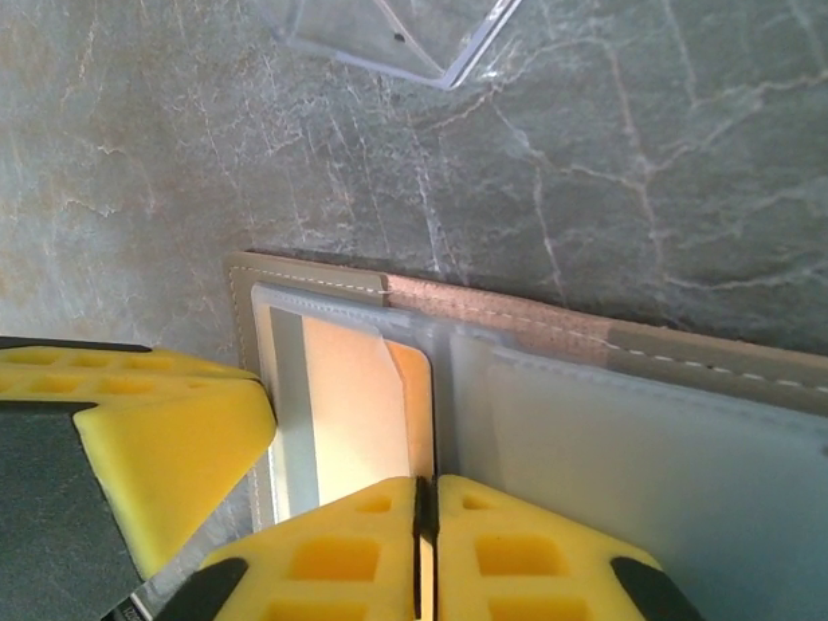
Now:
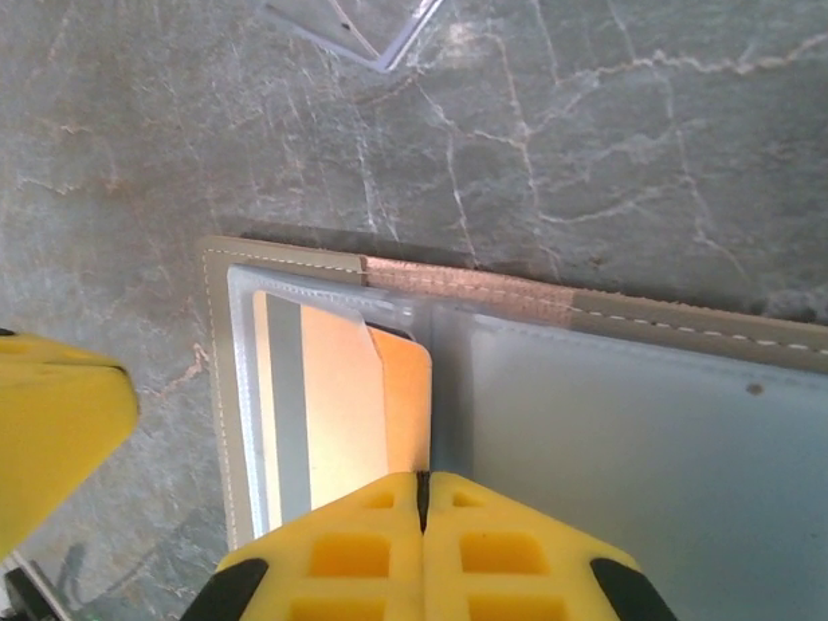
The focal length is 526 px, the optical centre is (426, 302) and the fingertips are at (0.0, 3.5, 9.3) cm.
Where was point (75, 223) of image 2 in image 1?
[120, 246]
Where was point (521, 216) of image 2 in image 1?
[637, 276]
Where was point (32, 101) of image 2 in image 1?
[69, 120]
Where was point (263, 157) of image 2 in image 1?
[307, 187]
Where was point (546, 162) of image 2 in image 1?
[676, 210]
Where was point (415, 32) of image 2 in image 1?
[489, 38]
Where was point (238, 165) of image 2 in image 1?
[279, 195]
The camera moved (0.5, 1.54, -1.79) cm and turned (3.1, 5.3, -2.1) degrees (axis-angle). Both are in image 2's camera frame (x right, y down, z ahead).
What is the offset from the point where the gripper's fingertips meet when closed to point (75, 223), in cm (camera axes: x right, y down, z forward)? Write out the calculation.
Same point in image 1: (120, 246)
Lens distortion: small
Without the rotation = (120, 246) rotated by (-3.1, -5.3, 2.1) degrees = (55, 259)
Parallax in y = 259 − 223 = 36 px
Pixels from centre = 259 − 302 = -43 px
Depth = (focal length × move down − pixels from centre × move ahead) ÷ parallax = (526 × 1.54 − (-43) × (-1.79)) ÷ 36 = (810.04 − 76.97) ÷ 36 = 733.07 ÷ 36 = 20.4 cm
Right of the camera ≈ -13.8 cm
Down from the camera ≈ -3.1 cm
Offset = (right, down, depth) − fingertips = (-13.8, -3.1, 20.4) − (0.0, 3.5, 9.3) = (-13.8, -6.6, 11.1) cm
If I closed now, would that point be between the fingertips? no
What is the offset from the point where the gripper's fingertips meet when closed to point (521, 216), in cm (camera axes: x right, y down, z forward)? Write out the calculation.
Same point in image 1: (637, 276)
Lens distortion: small
Without the rotation = (637, 276) rotated by (-3.1, -5.3, 2.1) degrees = (583, 311)
Parallax in y = 311 − 216 = 95 px
Pixels from centre = 311 − 302 = 9 px
Depth = (focal length × move down − pixels from centre × move ahead) ÷ parallax = (526 × 1.54 − 9 × (-1.79)) ÷ 95 = (810.04 − (-16.11)) ÷ 95 = 826.15 ÷ 95 = 8.7 cm
Right of the camera = (x − centre x) × depth ÷ focal length = (521 − 426) × 8.7 ÷ 526 = 1.6 cm
Down from the camera = (y − centre y) × depth ÷ focal length = (216 − 302) × 8.7 ÷ 526 = -1.4 cm
Offset = (right, down, depth) − fingertips = (1.6, -1.4, 8.7) − (0.0, 3.5, 9.3) = (1.6, -4.9, -0.6) cm
If I closed now, would that point be between the fingertips? no
